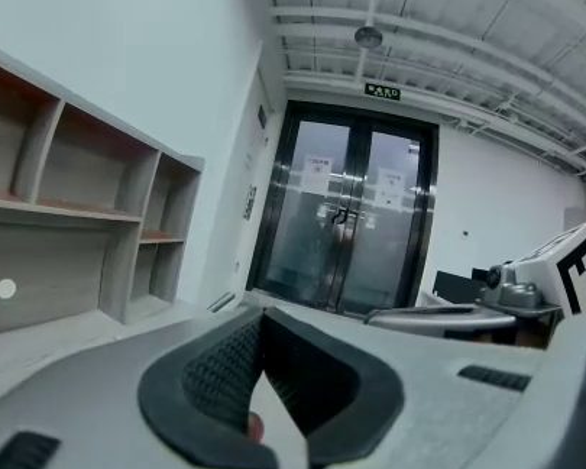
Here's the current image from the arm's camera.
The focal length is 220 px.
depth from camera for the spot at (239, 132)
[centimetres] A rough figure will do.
about 141 cm
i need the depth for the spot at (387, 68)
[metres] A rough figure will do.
about 1.80 m
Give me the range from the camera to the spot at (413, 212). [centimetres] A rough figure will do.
about 243 cm
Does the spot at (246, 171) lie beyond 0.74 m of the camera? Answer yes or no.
yes
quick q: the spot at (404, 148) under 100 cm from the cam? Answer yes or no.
no
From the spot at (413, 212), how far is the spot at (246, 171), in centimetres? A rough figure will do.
about 194 cm
